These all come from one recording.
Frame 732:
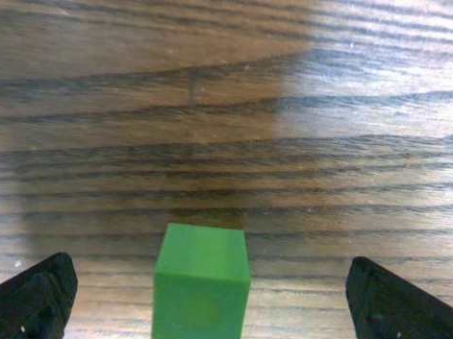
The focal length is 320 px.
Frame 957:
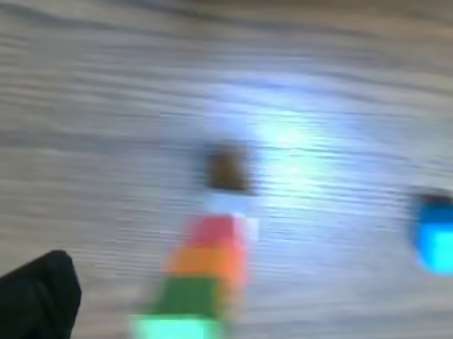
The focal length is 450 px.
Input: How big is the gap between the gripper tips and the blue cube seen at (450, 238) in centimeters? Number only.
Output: 15.4
